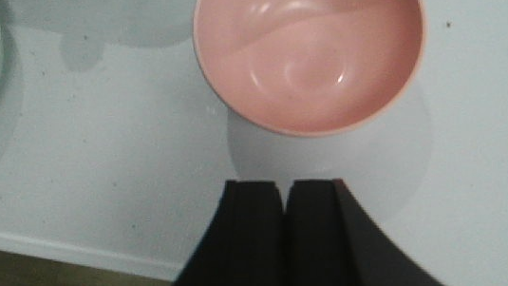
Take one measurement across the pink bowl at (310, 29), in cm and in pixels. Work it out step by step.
Actual size ≈ 13.2 cm
Opposite edges: (194, 29), (423, 29)
Size in the image = 423 − 194 = 229 px
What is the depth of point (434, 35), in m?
0.332
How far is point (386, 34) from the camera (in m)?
0.305
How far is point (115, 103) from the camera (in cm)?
32.0
